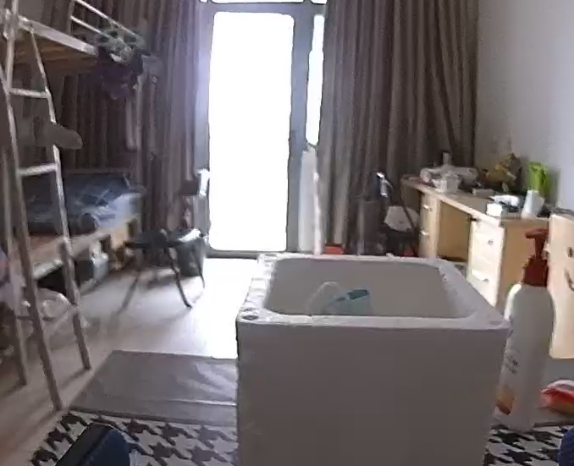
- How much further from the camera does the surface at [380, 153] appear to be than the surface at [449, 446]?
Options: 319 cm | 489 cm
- 319 cm
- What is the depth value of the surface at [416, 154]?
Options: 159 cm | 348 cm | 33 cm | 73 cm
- 348 cm
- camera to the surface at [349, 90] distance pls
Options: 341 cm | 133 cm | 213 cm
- 341 cm
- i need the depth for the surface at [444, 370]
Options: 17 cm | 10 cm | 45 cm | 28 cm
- 28 cm
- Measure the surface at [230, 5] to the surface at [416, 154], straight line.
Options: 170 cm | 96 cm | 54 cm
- 170 cm
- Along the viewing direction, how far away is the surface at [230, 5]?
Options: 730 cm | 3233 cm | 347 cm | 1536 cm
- 347 cm
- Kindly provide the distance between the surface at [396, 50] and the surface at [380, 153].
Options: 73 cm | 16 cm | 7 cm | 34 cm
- 73 cm
